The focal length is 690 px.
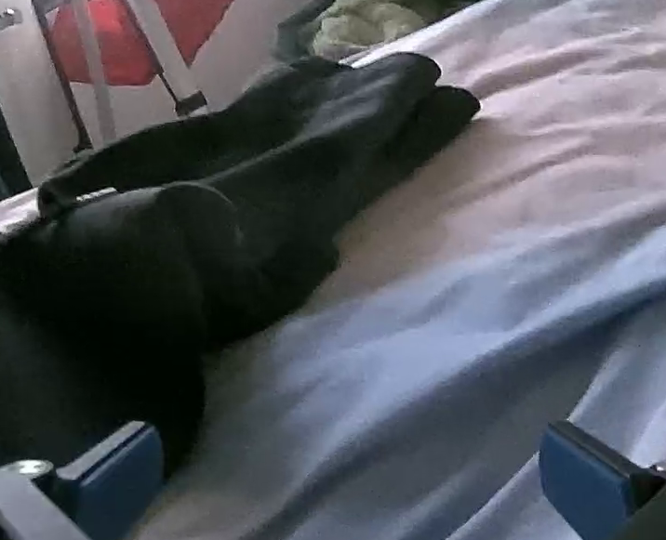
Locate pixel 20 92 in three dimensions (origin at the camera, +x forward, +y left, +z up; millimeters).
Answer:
(1067, 533, 301)

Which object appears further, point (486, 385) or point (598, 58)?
point (598, 58)

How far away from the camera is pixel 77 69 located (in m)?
1.276

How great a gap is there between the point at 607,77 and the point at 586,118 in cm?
5.2

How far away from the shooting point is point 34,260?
317 mm

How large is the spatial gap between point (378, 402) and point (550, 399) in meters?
0.060

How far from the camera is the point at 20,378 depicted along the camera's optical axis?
0.294 m

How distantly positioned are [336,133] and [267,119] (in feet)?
0.256

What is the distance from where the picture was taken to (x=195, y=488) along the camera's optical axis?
0.244 m

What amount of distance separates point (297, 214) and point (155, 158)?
125 millimetres

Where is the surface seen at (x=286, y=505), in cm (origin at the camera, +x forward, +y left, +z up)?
(21.3, 1.5, -7.6)

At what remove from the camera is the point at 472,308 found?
26.9cm

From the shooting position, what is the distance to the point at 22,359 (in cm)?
30.1

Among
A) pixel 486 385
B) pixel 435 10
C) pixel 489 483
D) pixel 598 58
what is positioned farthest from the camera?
pixel 435 10

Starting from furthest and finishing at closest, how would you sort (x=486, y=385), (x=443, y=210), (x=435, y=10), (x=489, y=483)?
(x=435, y=10)
(x=443, y=210)
(x=486, y=385)
(x=489, y=483)

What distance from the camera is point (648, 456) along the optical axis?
0.162 metres

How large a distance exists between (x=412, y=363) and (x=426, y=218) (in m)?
0.123

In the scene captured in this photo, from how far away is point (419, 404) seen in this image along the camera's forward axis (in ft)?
0.754

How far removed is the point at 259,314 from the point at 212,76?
135.9cm

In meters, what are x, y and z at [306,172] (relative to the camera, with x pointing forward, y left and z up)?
(0.378, 0.015, 0.054)

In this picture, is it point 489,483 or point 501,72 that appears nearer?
point 489,483

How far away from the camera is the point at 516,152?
1.237 ft

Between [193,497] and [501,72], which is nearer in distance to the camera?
[193,497]
